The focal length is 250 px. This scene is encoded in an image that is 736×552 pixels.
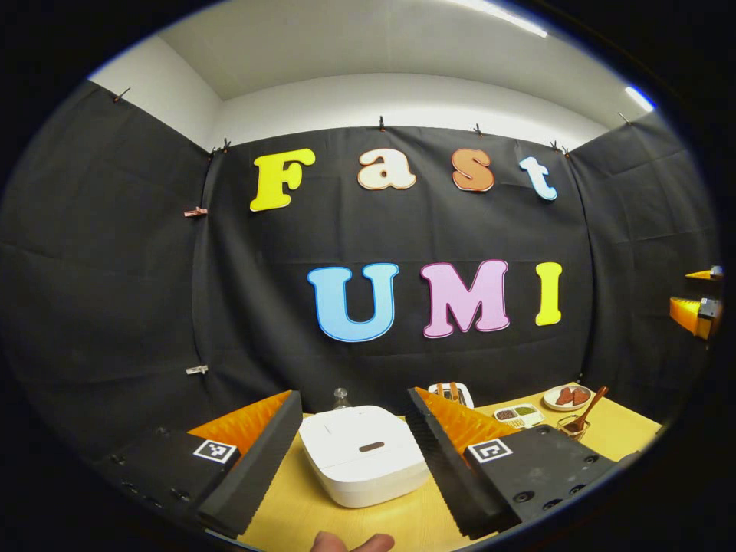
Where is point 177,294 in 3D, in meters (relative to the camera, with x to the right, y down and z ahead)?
(-0.724, 0.078, 0.728)

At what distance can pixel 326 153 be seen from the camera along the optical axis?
94.7 centimetres

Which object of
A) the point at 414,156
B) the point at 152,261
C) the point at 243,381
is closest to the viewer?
the point at 152,261

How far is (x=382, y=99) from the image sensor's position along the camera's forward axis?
1.018m

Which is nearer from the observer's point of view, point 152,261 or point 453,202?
point 152,261

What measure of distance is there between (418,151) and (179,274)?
117.1 centimetres

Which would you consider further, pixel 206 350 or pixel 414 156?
pixel 414 156

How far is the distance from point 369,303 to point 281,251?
0.399 metres

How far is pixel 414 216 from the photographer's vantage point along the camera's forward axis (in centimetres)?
93.4

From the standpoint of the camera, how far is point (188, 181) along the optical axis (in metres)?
0.795

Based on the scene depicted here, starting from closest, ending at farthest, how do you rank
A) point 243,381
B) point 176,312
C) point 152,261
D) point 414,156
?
point 152,261 → point 176,312 → point 243,381 → point 414,156

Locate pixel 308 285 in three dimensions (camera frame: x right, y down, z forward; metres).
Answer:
(-0.219, 0.040, 0.885)

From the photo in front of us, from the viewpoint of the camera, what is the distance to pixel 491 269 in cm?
87.2

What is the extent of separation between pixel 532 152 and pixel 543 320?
99.1 cm

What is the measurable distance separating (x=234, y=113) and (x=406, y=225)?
1.295 metres

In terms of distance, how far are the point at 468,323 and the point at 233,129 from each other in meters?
1.573

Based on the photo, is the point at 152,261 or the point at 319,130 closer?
the point at 152,261

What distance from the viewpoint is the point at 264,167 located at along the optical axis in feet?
3.032

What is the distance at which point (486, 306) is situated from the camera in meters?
0.848

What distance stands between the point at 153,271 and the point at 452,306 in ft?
3.613

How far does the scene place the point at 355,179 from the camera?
0.942 meters

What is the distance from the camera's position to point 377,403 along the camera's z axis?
2.741ft

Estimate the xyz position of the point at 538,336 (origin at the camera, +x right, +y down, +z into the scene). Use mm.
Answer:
(693, 270, 787)
